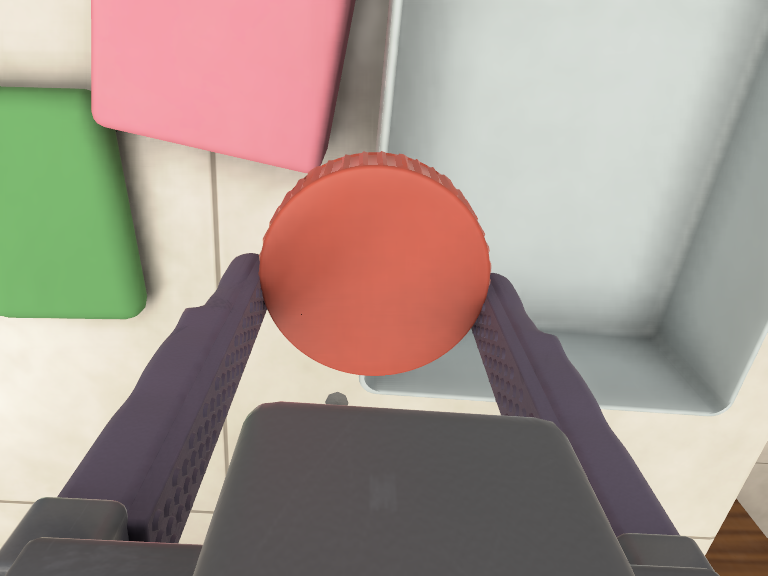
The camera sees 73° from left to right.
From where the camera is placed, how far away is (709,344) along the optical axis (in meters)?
0.354

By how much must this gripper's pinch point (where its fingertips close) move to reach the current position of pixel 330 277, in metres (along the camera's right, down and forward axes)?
(-0.011, -0.003, -0.022)

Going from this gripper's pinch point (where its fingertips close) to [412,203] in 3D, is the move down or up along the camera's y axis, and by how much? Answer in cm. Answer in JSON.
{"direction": "up", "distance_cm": 2.2}

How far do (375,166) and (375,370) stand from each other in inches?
2.47

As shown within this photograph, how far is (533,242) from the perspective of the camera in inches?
15.11

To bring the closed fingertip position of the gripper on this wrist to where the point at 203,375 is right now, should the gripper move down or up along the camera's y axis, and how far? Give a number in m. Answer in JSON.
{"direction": "down", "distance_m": 0.018}

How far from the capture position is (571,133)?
1.148ft

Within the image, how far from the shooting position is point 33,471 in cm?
47.8

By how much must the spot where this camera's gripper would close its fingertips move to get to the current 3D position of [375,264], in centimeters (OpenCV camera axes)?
(0.2, -0.6, -2.3)

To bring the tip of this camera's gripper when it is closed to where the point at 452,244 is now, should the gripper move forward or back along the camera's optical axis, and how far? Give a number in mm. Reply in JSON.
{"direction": "back", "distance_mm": 25}

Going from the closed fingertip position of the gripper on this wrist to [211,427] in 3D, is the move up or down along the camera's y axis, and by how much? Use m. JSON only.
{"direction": "down", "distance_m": 0.028}

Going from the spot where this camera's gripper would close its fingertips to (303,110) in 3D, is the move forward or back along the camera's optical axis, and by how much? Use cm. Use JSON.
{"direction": "forward", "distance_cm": 11.8}

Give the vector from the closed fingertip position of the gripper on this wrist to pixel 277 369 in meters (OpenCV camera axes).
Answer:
(-0.085, 0.068, 0.265)

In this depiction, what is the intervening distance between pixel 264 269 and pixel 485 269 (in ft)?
0.204

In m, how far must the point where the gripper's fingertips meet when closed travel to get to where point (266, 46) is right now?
0.173

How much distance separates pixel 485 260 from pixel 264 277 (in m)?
0.062

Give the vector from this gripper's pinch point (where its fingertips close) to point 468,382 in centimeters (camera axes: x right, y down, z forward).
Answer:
(5.9, 6.2, 17.0)

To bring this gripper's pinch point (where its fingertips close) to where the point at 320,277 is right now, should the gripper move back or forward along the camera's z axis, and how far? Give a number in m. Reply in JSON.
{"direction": "back", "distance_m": 0.022}

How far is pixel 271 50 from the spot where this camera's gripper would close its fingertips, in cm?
17.2

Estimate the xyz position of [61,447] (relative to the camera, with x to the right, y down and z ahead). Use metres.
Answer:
(-0.288, 0.143, 0.466)
